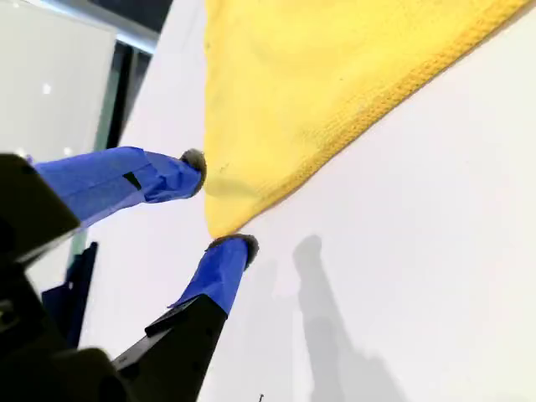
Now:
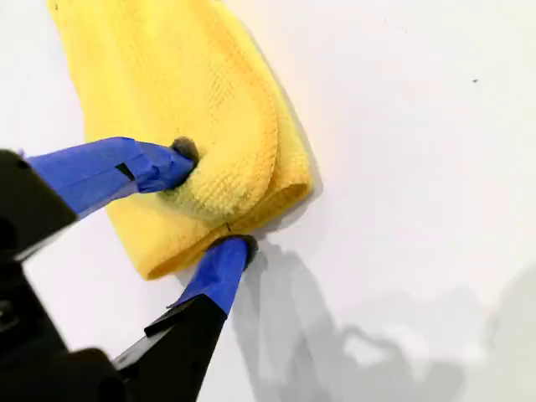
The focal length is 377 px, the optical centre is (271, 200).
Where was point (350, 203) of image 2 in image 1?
[357, 168]
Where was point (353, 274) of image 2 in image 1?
[349, 228]
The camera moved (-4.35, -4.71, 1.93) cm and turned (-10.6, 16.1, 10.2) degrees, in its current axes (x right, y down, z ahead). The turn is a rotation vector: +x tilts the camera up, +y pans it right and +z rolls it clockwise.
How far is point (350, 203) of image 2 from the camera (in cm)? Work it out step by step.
Match in image 1: (357, 168)
Lens distortion: small
Without the rotation = (357, 168) rotated by (10.6, -16.1, -10.2) degrees = (238, 92)
Disparity in x = 238 - 350 = -112 px
Pixels from centre = 238 - 271 = -33 px
Depth = (focal length * move right - pixels from centre * move ahead) / disparity = (377 * (-4.35) - (-33) * 1.93) / (-112) = (-1639.95 - (-63.69)) / (-112) = -1576.26 / (-112) = 14.1 cm
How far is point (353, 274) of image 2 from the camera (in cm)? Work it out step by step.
Match in image 1: (349, 228)
Lens distortion: small
Without the rotation = (349, 228) rotated by (10.6, -16.1, -10.2) degrees = (240, 153)
Disparity in y = 153 - 274 = -121 px
Pixels from centre = 153 - 200 = -47 px
Depth = (focal length * move down - pixels from centre * move ahead) / disparity = (377 * (-4.71) - (-47) * 1.93) / (-121) = (-1775.67 - (-90.71)) / (-121) = -1684.96 / (-121) = 13.9 cm
